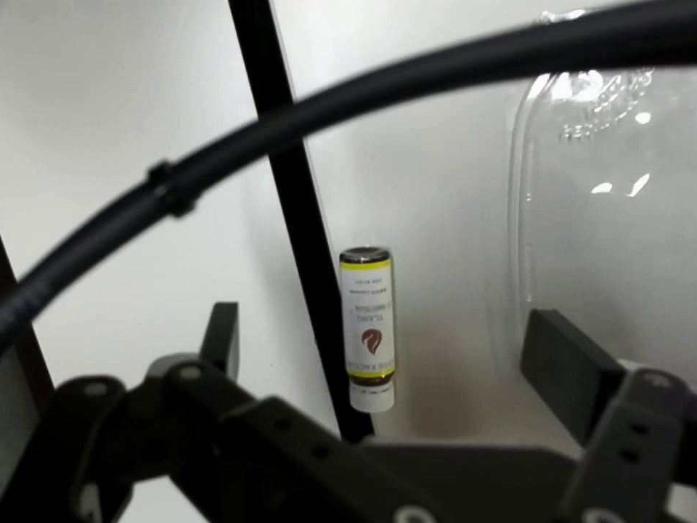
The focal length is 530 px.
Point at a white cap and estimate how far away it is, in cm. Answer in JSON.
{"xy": [370, 398], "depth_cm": 25.9}
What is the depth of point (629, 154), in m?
0.237
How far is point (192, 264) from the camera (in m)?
0.279
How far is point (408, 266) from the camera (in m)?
0.262
